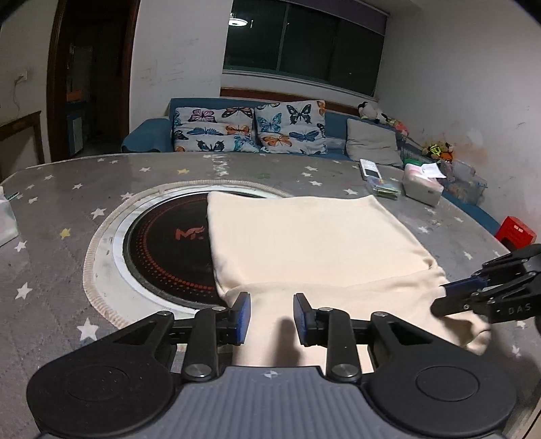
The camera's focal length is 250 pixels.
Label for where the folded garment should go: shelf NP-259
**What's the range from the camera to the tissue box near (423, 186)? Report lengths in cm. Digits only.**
48.4

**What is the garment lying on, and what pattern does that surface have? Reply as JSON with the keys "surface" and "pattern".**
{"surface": "table", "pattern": "stars"}

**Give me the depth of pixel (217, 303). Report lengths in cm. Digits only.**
21.0

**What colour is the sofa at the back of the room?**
The sofa is blue.

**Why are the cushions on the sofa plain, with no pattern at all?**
They aren't plain; they're patterned.

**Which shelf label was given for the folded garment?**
Shelf NP-259

